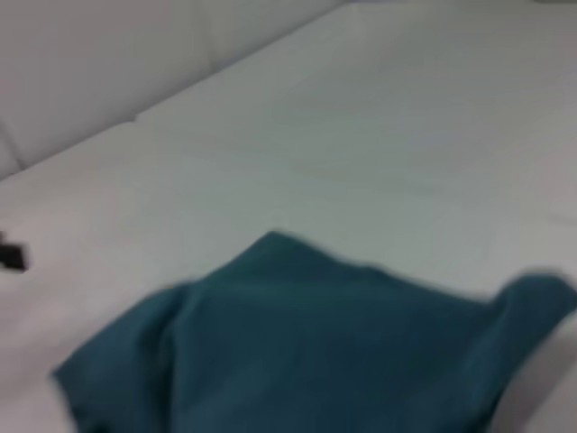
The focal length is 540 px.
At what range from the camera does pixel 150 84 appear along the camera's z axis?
3.070 feet

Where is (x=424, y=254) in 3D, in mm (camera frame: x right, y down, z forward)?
(104, 29, 435)

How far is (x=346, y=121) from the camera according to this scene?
0.694 meters

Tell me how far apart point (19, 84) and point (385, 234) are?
24.12 inches

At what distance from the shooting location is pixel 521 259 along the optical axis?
40.5 centimetres

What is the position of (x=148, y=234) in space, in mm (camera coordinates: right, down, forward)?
(-151, 16, 570)

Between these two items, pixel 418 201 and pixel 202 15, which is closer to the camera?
pixel 418 201

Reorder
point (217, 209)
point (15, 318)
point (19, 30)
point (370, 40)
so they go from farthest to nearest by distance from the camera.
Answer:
point (370, 40) → point (19, 30) → point (217, 209) → point (15, 318)

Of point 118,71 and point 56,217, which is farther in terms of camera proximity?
point 118,71

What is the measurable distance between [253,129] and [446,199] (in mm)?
333

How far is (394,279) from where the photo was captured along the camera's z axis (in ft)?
1.374

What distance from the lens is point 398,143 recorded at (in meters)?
0.607

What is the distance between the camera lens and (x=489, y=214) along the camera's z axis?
46.0 centimetres

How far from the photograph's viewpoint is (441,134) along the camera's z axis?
600 mm

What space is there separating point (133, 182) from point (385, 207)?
341mm

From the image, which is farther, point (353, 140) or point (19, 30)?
point (19, 30)

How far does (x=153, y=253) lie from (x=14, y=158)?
421 millimetres

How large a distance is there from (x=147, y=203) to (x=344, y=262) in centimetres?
28.3

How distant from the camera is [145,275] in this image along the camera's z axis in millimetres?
506

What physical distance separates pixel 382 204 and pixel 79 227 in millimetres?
342

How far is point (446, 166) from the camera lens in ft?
1.777

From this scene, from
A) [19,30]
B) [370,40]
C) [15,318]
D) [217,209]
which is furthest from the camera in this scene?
[370,40]

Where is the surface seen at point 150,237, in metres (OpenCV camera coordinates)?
(-0.148, 0.020, 0.564)
